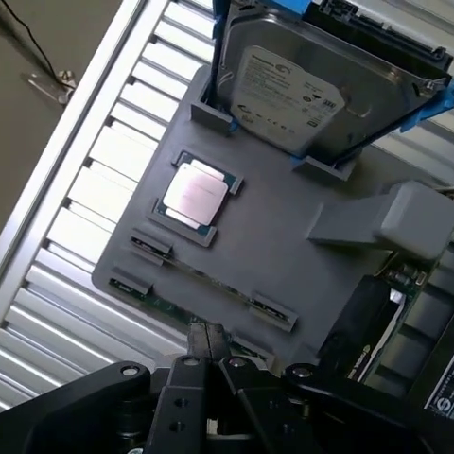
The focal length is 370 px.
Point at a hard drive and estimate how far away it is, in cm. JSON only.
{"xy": [301, 85], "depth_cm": 19.7}
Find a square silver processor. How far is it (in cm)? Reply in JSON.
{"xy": [197, 197], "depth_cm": 29.3}
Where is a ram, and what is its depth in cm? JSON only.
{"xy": [209, 284], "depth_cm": 30.6}
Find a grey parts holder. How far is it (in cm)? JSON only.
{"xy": [282, 254], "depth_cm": 30.3}
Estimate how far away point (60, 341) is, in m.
0.325
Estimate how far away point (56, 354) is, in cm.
32.6
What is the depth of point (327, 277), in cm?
30.1
